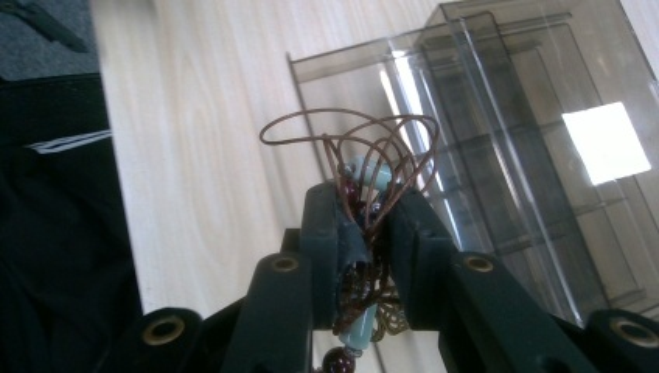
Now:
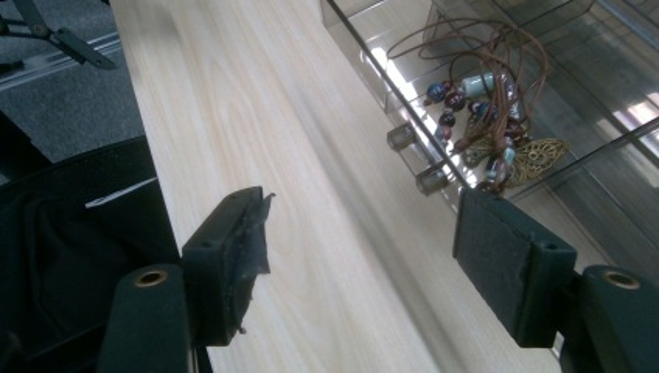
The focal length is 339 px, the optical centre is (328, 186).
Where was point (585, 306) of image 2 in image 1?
on the gripper
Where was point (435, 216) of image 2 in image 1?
hidden
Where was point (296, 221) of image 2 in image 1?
[237, 237]
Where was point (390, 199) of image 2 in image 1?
hidden
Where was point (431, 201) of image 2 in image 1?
hidden
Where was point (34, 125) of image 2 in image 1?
out of view
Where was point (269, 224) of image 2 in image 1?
[214, 236]
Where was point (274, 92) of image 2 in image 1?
[240, 106]
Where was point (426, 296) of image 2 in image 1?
hidden
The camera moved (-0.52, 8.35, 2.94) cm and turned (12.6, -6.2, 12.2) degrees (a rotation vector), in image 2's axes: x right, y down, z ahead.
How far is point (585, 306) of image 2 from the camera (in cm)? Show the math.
In image 1: it moves with the camera, so can't triangulate
Depth: about 6.2 cm
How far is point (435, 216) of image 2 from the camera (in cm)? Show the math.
In image 1: hidden, so can't triangulate
Depth: about 21.9 cm
